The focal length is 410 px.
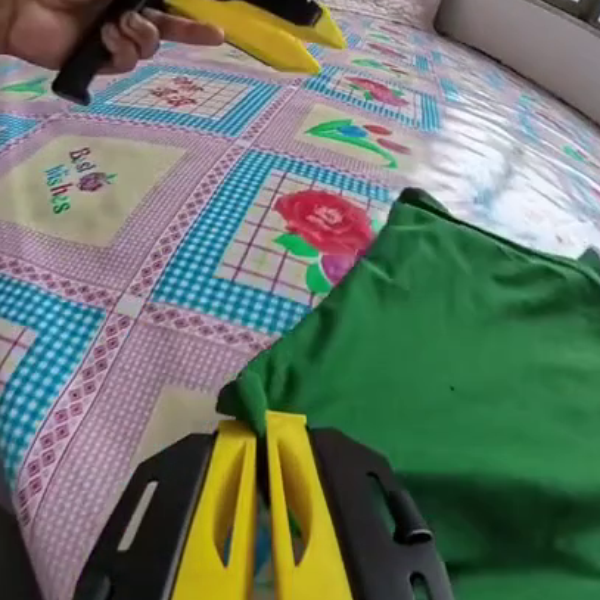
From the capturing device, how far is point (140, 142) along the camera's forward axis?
1.521 feet

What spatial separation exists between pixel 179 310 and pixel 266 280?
72mm

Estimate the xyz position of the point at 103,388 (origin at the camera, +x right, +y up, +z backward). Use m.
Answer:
(-0.123, -0.050, -0.236)

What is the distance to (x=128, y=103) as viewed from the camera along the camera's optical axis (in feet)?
1.806

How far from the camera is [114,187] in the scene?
388 millimetres

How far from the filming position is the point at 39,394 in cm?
22.3

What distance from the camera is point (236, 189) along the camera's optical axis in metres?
0.412

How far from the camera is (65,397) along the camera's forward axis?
0.742 ft

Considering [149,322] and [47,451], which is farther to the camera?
[149,322]

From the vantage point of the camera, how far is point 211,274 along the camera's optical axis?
0.320 meters

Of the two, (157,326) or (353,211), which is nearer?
(157,326)

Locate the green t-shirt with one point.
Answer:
[537,479]

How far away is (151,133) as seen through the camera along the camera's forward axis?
0.484 m

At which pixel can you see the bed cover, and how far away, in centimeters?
[95, 199], 37.2 centimeters

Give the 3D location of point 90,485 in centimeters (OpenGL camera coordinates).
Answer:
(-11.7, -9.6, -19.2)

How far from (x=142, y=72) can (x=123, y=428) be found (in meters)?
0.670

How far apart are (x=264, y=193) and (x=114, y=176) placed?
0.509ft

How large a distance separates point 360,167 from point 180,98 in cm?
28.8
